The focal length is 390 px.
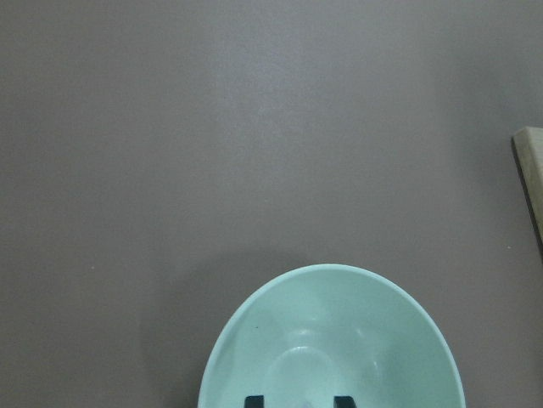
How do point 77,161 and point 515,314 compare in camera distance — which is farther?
point 515,314

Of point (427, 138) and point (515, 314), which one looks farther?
point (427, 138)

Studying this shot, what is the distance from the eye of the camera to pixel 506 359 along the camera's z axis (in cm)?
28.0

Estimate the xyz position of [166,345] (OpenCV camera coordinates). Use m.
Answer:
(-0.059, 0.078, 0.220)

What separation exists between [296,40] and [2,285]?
26.7cm

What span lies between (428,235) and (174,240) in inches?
7.29

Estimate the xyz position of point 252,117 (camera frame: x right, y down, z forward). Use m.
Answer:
(-0.014, -0.064, 0.286)

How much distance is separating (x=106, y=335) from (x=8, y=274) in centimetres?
6.1

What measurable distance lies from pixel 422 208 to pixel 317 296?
0.134 meters

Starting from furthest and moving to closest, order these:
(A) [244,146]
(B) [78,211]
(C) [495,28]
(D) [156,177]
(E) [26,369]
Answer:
(C) [495,28], (A) [244,146], (D) [156,177], (B) [78,211], (E) [26,369]

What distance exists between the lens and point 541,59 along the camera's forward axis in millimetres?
413

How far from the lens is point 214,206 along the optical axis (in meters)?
0.255

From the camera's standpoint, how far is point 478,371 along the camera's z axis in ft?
0.887

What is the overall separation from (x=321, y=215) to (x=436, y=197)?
10.1 cm

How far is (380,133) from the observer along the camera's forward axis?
1.037 feet

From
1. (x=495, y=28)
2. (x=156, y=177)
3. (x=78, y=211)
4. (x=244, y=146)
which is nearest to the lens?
(x=78, y=211)

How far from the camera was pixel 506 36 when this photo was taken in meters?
0.409

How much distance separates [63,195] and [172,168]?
0.215 feet

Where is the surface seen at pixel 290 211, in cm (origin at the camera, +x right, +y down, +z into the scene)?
(1.3, 0.3, 27.0)

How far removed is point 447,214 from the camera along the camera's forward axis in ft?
1.011

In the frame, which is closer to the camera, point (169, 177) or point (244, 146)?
point (169, 177)

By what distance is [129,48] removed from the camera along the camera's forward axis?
0.907 ft

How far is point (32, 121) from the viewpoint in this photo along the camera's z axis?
240mm
